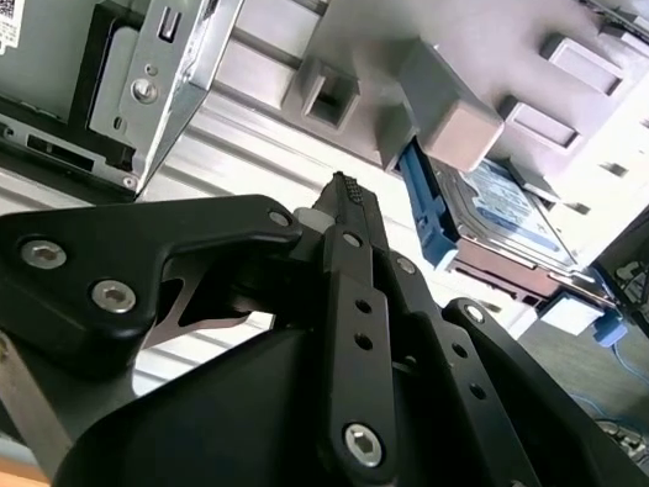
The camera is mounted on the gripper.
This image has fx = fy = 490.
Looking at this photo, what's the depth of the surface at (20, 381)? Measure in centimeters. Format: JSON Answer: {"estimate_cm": 7.0}
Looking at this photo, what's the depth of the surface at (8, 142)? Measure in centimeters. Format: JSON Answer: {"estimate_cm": 19.1}
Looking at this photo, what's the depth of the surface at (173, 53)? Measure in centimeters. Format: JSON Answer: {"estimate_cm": 17.2}
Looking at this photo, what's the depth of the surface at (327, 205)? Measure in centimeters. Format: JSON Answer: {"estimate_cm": 14.9}
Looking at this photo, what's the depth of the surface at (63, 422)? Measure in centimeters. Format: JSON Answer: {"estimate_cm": 6.4}
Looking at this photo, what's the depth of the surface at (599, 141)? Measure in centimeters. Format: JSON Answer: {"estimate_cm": 37.2}
